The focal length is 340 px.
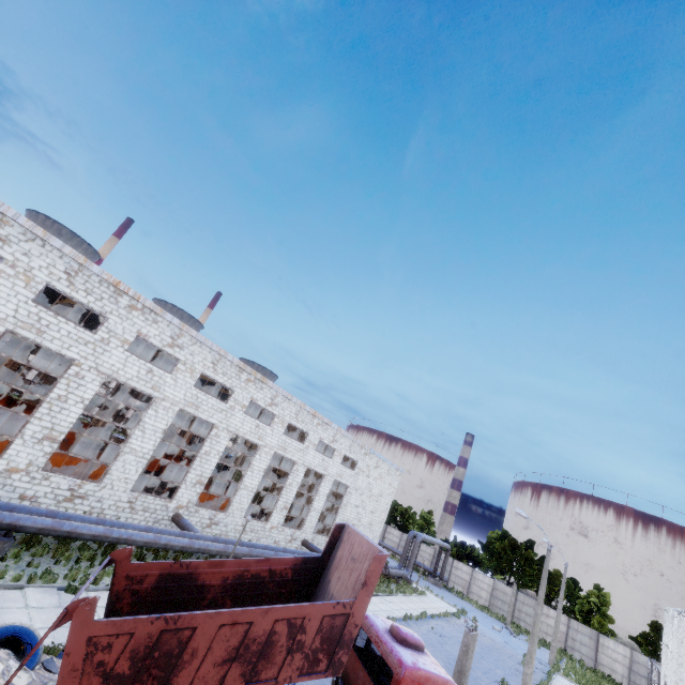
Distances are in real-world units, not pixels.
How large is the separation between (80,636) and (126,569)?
119 inches

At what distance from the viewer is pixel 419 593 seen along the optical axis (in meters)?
35.7

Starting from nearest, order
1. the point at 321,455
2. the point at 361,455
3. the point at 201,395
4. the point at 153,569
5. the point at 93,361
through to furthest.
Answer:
the point at 153,569
the point at 93,361
the point at 201,395
the point at 321,455
the point at 361,455

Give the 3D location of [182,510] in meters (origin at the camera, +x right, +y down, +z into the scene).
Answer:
(-10.21, 10.68, 21.84)

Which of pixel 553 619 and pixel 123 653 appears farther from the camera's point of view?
pixel 553 619

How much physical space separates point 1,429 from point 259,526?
1744 centimetres

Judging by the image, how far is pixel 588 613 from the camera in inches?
1711

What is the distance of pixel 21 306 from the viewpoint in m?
15.2

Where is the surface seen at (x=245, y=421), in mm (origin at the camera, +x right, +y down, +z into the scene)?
(-7044, 5721, 24906)

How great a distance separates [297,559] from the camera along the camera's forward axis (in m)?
10.7

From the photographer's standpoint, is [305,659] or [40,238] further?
[40,238]

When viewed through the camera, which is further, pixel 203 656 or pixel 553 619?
pixel 553 619

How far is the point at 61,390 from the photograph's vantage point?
1658 centimetres

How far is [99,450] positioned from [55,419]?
1668 cm

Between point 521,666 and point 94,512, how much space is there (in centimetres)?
3379

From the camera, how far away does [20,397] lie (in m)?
43.0

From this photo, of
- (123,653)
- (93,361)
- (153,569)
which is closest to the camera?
(123,653)

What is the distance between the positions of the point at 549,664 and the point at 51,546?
41.8 metres

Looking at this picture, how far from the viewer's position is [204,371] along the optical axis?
72.6 ft

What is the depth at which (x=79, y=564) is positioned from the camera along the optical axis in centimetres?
1298

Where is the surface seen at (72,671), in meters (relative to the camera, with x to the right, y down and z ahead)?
(-4.98, 6.07, 6.32)

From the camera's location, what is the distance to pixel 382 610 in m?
25.5

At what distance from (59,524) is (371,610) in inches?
824
